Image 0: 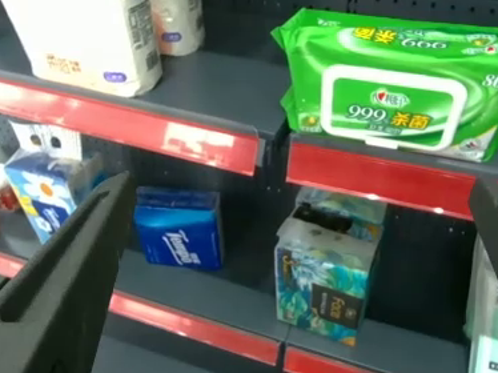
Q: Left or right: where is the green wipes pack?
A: right
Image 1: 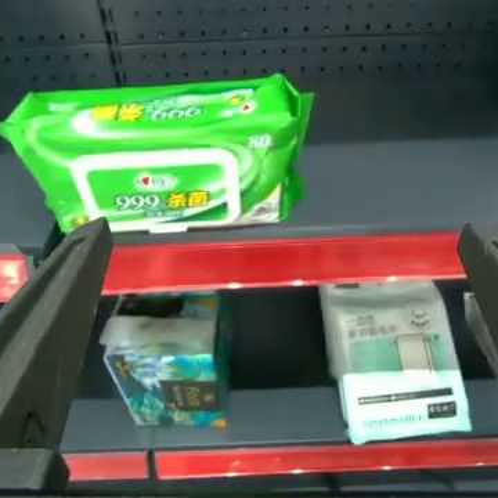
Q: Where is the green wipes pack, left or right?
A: left
